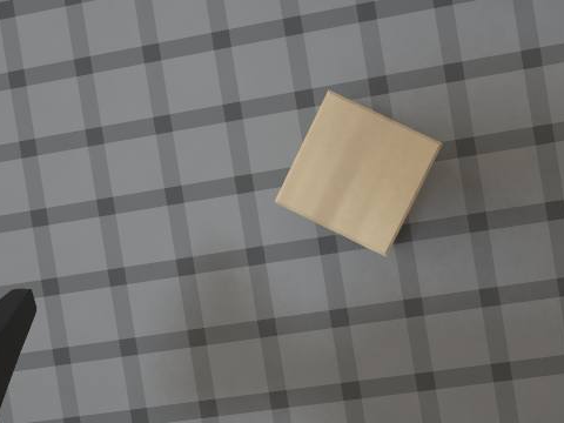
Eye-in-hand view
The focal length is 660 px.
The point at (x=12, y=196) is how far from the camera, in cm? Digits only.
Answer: 17.2
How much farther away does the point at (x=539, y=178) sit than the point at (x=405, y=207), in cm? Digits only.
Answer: 2.1
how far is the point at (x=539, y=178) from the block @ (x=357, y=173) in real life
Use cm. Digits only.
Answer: 5.0
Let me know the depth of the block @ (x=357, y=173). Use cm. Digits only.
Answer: 13.5
